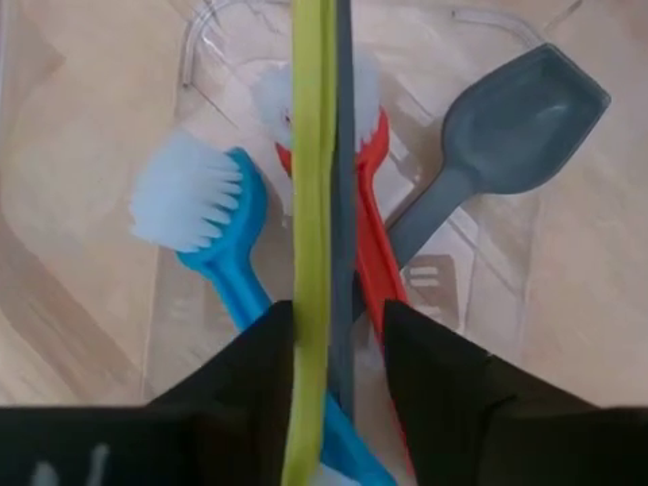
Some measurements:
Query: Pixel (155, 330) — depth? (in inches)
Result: About 6.9 in.
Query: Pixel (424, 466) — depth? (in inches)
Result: About 3.2 in.
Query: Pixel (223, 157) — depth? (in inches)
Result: About 5.5 in.
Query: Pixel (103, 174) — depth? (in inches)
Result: About 6.8 in.
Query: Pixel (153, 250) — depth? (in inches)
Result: About 6.8 in.
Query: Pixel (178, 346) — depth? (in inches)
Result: About 6.9 in.
